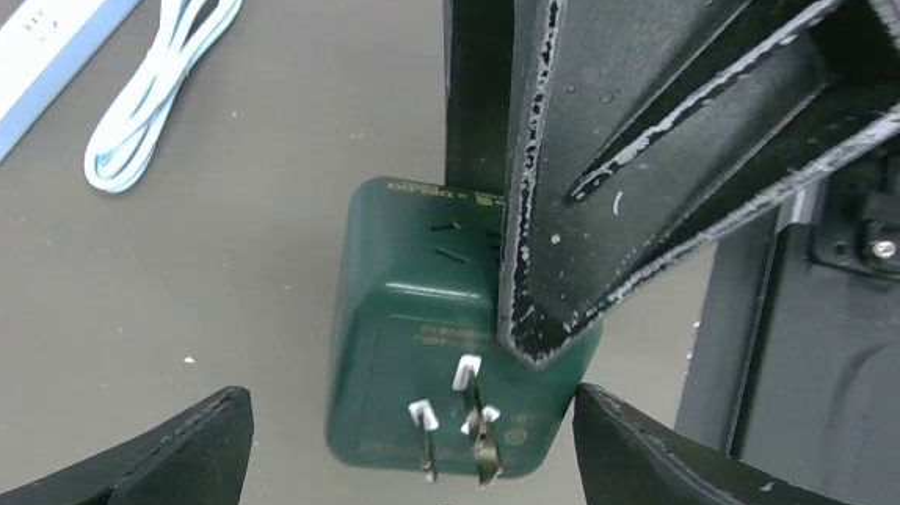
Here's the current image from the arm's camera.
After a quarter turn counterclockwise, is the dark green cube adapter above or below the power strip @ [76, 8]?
Above.

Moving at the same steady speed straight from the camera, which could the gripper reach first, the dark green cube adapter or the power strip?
The dark green cube adapter.

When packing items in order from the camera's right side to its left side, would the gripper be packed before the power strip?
Yes.

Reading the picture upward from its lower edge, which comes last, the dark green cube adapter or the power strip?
The power strip.

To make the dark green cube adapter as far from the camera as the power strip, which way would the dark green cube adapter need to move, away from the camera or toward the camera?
Away from the camera.

